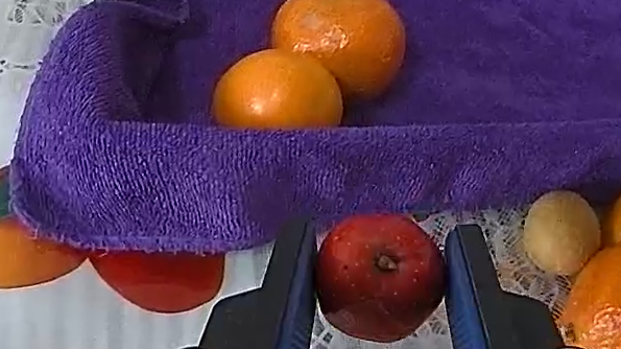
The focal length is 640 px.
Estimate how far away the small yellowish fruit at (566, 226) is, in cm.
19.3
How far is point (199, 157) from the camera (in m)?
0.148
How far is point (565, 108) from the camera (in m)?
0.239
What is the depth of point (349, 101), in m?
0.201
